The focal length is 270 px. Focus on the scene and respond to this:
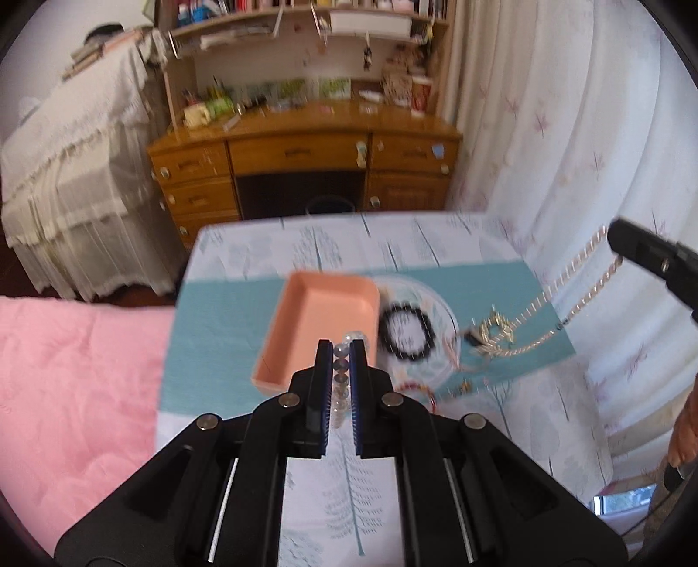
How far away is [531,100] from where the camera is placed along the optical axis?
0.458 meters

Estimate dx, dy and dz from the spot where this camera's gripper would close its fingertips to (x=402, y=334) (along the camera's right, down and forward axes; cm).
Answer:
(8.5, 5.0, 23.6)

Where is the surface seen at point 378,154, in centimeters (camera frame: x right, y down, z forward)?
(12.7, -42.6, 87.6)

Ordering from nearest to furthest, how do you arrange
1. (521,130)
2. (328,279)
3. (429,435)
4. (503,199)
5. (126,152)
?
(429,435), (328,279), (521,130), (503,199), (126,152)

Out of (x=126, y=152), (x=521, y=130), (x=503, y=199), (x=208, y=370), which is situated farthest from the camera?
(x=126, y=152)

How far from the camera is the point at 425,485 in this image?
0.044 metres

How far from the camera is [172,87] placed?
0.770 meters

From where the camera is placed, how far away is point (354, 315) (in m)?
0.387

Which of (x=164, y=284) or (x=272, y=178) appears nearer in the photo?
(x=272, y=178)

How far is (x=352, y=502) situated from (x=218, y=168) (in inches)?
40.03

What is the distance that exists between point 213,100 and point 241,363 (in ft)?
4.135

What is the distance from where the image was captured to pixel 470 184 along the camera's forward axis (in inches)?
33.21

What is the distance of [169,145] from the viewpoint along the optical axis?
74.9 cm

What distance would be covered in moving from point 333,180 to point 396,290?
26.06 inches

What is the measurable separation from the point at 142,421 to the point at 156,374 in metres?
0.105

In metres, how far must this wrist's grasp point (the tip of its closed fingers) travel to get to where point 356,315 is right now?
0.258

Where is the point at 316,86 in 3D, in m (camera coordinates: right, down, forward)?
(-0.133, -0.946, 1.105)

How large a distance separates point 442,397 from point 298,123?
887 mm

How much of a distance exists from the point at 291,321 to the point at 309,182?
2.357 ft

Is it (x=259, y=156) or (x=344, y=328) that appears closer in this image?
(x=344, y=328)

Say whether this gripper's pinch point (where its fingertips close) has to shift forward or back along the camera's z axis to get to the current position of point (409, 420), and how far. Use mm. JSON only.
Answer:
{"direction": "back", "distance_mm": 62}

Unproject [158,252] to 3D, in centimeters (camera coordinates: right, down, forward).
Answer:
(-84.9, -10.2, 102.8)

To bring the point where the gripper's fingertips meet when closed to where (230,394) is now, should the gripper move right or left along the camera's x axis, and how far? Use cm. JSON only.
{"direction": "left", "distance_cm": 14.3}

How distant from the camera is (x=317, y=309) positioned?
0.392m

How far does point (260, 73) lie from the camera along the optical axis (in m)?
1.011

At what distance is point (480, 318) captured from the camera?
1.263ft

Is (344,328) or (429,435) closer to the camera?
(429,435)
